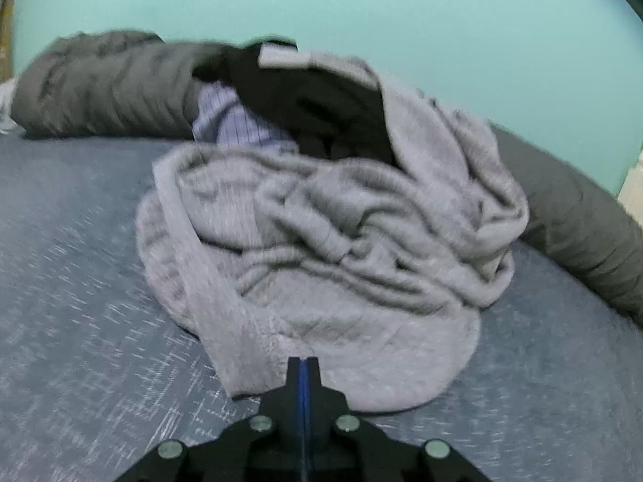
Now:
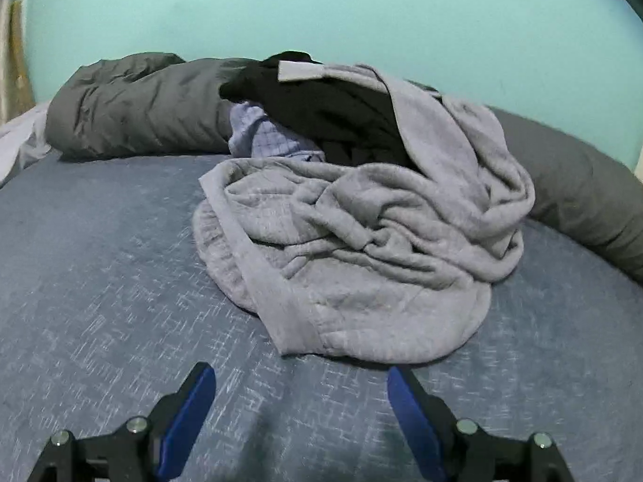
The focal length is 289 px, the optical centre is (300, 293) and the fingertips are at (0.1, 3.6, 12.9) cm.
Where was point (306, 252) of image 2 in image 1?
[268, 260]
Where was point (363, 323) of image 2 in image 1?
[337, 360]
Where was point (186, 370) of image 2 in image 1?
[112, 406]
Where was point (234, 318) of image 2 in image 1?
[173, 340]
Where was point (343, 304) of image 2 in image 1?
[312, 331]
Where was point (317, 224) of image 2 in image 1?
[285, 228]
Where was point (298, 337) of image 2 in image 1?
[254, 376]
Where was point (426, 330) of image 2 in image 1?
[415, 370]
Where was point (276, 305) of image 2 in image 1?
[225, 333]
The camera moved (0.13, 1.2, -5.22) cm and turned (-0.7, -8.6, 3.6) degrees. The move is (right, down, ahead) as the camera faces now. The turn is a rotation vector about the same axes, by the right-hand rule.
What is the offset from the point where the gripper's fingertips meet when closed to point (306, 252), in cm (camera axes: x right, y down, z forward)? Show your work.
Match in image 1: (268, 260)
Lens distortion: small
With the camera's turn undone = (268, 260) rotated by (0.7, 8.6, -3.6) degrees = (309, 257)
Shift in y = 257 - 252 = 5 px, too small to triangulate
Estimated depth ≈ 26.3 cm
Right of the camera = (x - centre x) × depth / focal length = (306 - 300) × 26.3 / 289 = 0.5 cm
Down from the camera = (y - centre y) × depth / focal length = (252 - 293) × 26.3 / 289 = -3.7 cm
Offset = (right, down, depth) - fingertips = (0.5, -3.7, 26.3) - (0.1, 3.6, 12.9) = (0.4, -7.3, 13.4) cm
Between the fingers? no
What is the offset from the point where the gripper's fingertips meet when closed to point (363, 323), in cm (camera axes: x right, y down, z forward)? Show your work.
Match in image 1: (337, 360)
Lens distortion: small
With the camera's turn undone = (337, 360) rotated by (0.7, 8.6, -3.6) degrees = (386, 354)
Shift in y = 354 - 323 = 31 px
Pixels from centre = 354 - 293 = 61 px
Depth = (focal length × move down - pixels from centre × move ahead) / shift = (289 × 1.2 - 61 × (-5.22)) / 31 = (346.8 - (-318.42)) / 31 = 665.22 / 31 = 21.5 cm
Right of the camera = (x - centre x) × depth / focal length = (363 - 300) × 21.5 / 289 = 4.7 cm
Down from the camera = (y - centre y) × depth / focal length = (323 - 293) × 21.5 / 289 = 2.2 cm
Offset = (right, down, depth) - fingertips = (4.7, 2.2, 21.5) - (0.1, 3.6, 12.9) = (4.6, -1.4, 8.6) cm
Between the fingers? no
